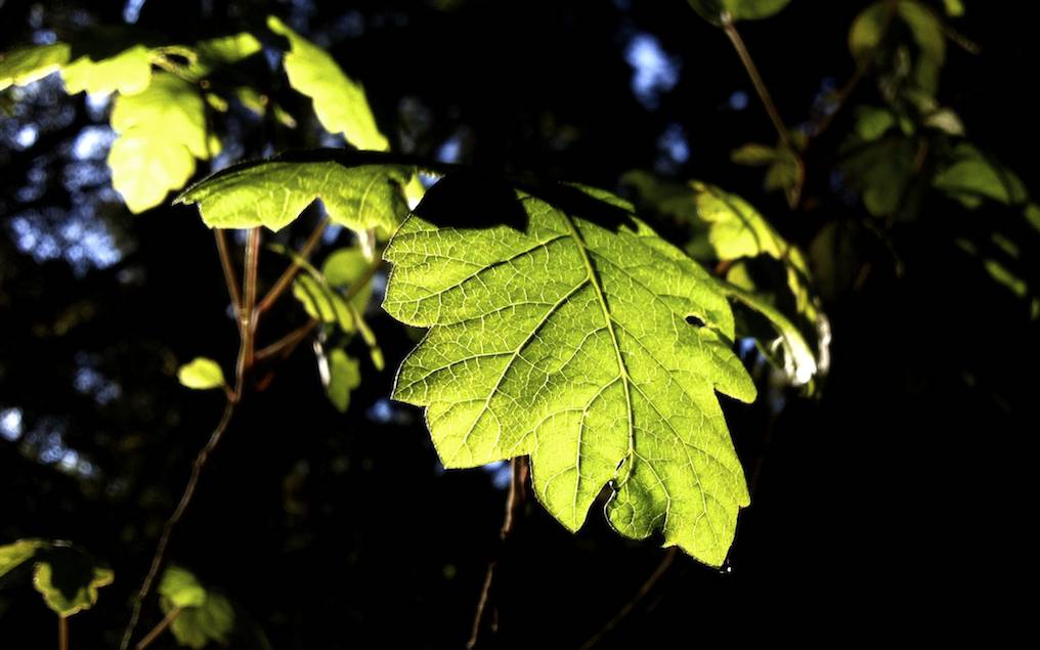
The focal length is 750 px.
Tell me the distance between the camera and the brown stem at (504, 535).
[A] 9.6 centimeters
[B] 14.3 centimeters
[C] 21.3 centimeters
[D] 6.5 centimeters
[B] 14.3 centimeters
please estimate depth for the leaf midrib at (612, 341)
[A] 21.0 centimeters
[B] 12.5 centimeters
[B] 12.5 centimeters
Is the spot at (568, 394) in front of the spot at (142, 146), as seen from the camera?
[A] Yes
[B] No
[A] Yes
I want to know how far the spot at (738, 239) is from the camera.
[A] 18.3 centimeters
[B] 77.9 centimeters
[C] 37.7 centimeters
[A] 18.3 centimeters
